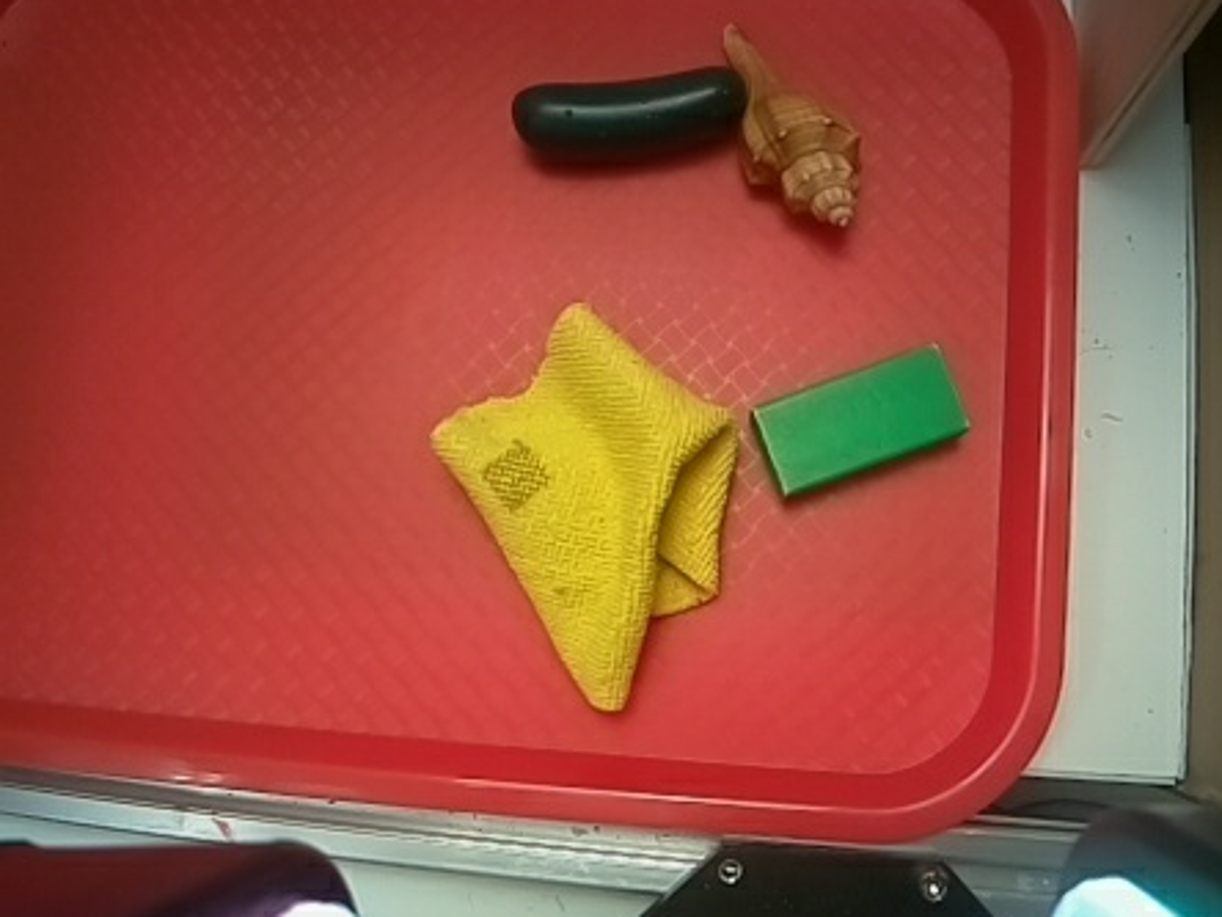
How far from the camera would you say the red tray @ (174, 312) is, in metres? Close to 0.301 m.
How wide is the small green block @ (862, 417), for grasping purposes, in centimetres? Something like 3.0 cm.
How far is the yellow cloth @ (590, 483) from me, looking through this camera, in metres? Somewhere near 0.271 m.
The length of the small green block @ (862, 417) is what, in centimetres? I'd guess 6.4 cm.
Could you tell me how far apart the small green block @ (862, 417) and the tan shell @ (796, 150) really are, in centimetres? Just about 8.6 cm.
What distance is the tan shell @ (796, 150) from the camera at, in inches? 11.0 in from the camera.
